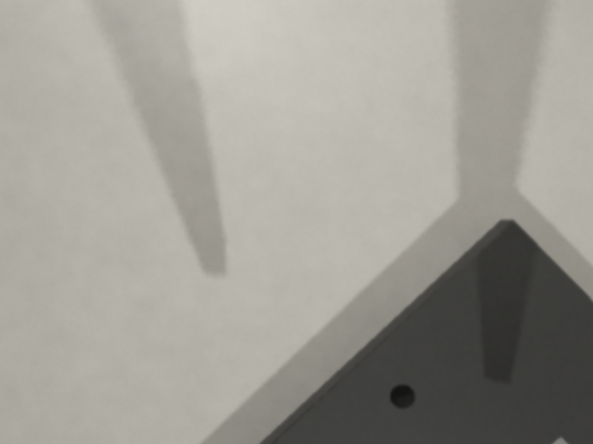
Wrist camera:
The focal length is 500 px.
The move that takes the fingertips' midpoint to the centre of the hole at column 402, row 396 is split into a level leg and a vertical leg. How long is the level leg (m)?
0.016 m

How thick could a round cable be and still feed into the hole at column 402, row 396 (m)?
0.007 m

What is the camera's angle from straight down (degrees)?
6°

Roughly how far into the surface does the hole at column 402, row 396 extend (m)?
0.009 m

